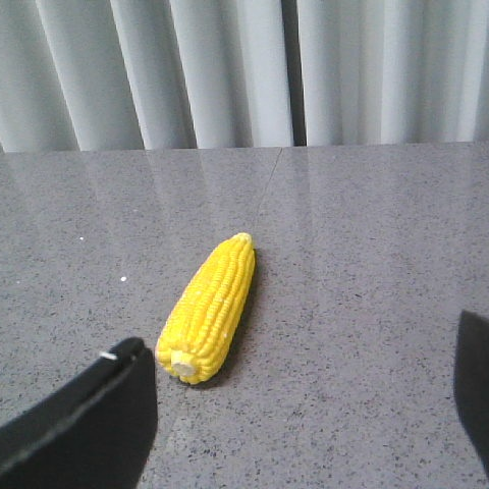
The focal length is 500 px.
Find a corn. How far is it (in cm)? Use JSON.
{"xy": [196, 336], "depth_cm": 35.3}
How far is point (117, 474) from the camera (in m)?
0.095
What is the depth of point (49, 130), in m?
0.825
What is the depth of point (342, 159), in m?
0.712
